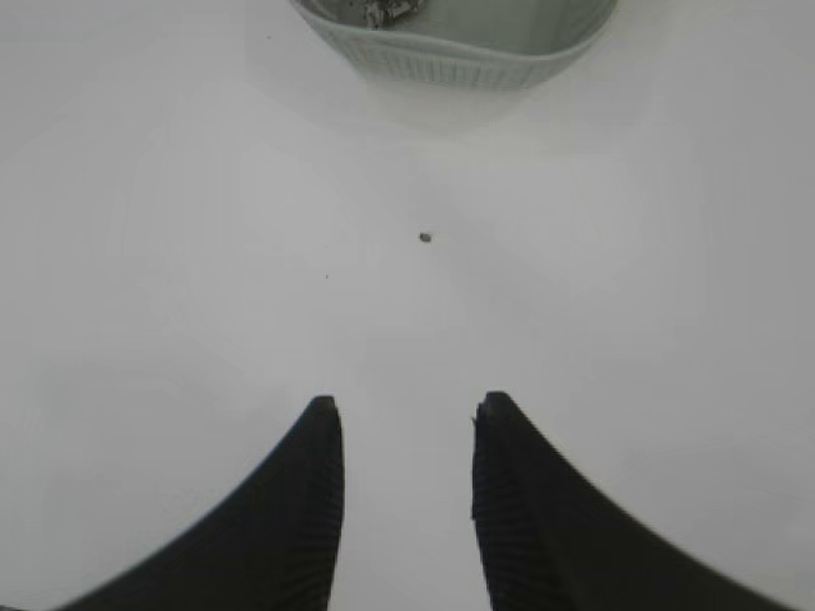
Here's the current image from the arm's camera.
To bring the jaws onto the pale green woven basket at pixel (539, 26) vertically in the wrist view, the gripper should travel 5.8 centimeters up.
In the pointing direction, the distance still to close between the jaws and the pale green woven basket is 26.4 centimeters.
The side-to-side move that centers the gripper on the pale green woven basket is 7.8 centimeters to the right.
